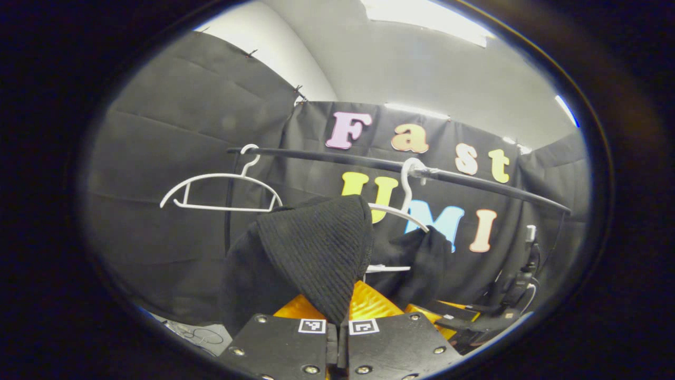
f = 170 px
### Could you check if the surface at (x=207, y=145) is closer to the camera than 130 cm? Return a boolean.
True

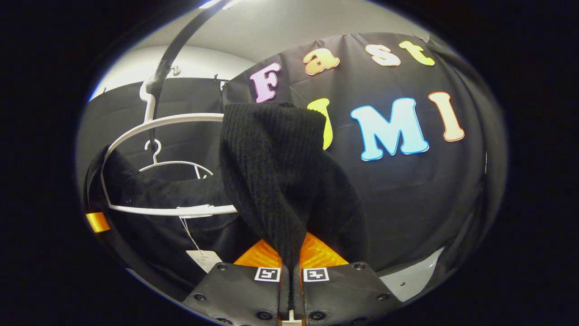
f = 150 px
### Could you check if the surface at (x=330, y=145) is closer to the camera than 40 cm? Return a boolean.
False

